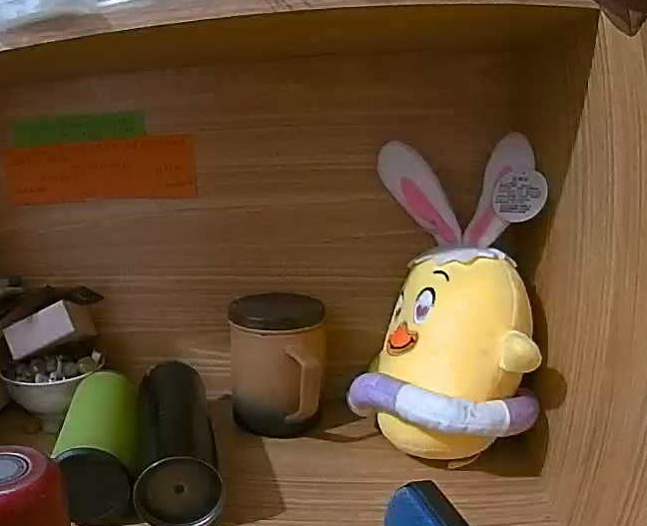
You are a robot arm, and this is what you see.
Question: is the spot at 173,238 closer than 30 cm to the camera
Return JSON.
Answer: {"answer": false}

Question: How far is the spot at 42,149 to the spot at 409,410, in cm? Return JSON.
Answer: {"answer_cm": 44.6}

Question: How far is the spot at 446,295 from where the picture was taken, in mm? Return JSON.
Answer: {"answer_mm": 490}

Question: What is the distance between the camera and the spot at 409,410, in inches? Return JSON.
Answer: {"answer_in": 17.9}

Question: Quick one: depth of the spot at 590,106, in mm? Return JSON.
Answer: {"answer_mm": 399}

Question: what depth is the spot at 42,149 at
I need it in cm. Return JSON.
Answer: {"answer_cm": 59.0}

